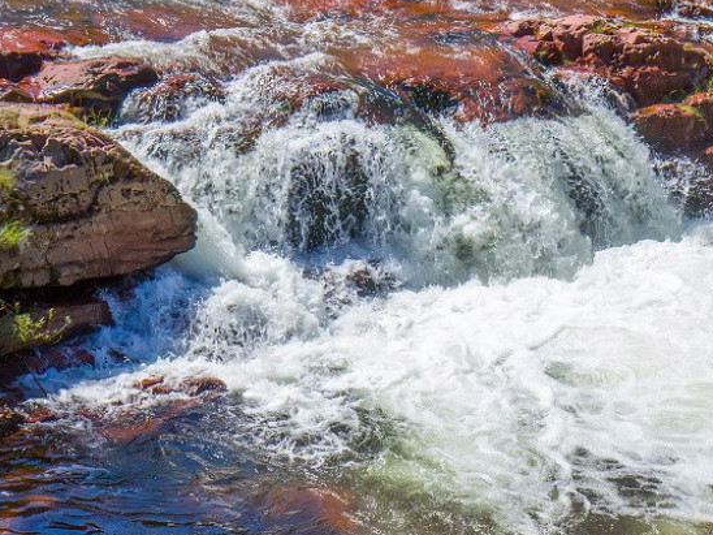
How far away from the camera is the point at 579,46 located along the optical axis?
10.6 metres

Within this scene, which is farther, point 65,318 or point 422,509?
point 65,318

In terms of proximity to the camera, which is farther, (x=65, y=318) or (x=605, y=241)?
(x=605, y=241)

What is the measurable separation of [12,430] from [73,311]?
1.14 metres

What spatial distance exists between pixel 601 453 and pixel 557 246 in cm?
290

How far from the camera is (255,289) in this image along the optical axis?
27.3ft

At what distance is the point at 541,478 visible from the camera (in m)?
6.30

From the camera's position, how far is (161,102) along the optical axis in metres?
9.30

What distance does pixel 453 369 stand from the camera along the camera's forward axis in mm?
7538

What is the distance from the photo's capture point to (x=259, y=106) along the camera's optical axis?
929cm

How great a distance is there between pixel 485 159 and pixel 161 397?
12.2 ft

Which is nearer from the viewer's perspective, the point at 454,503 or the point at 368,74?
the point at 454,503

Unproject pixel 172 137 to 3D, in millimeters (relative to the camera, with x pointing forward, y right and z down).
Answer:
(8997, -1502, -1067)

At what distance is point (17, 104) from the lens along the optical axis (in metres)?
8.24

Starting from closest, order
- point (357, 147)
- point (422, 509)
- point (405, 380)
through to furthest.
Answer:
1. point (422, 509)
2. point (405, 380)
3. point (357, 147)

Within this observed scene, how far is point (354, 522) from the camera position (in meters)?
5.98

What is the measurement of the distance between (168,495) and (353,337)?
2.20 metres

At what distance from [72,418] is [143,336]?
1.07m

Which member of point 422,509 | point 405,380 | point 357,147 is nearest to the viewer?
point 422,509

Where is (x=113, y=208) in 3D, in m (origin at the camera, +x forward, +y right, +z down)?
(7.78, -1.70, -0.41)

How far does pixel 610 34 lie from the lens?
10.5 meters

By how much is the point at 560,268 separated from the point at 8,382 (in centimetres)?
439

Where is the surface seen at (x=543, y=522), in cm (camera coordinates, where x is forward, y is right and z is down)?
(592, 103, 140)
